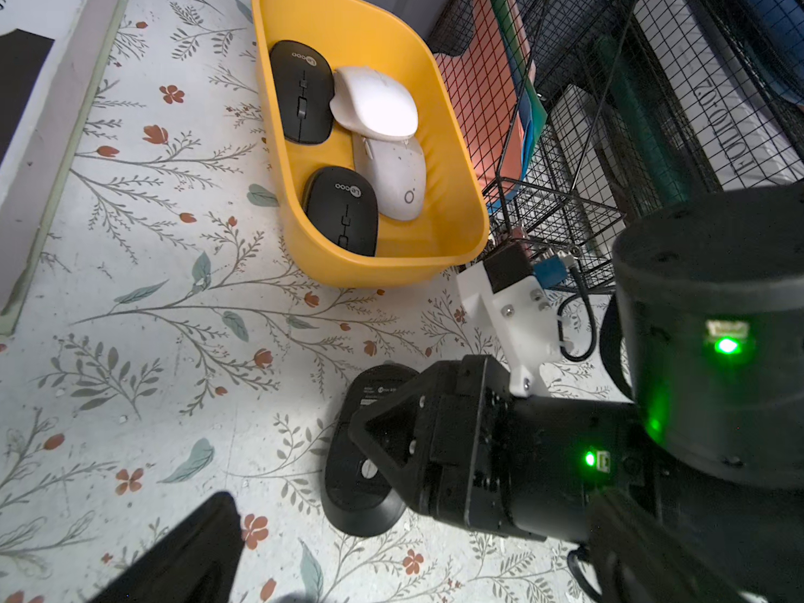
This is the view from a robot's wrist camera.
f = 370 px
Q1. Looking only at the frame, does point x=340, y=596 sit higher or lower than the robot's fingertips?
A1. lower

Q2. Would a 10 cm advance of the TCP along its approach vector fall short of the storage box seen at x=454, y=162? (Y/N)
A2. Y

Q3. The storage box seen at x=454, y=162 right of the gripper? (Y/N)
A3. Y

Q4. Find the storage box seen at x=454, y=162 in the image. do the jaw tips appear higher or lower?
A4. lower

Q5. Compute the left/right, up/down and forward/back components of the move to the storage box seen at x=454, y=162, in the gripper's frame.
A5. right 3.8 cm, up 4.6 cm and forward 27.0 cm

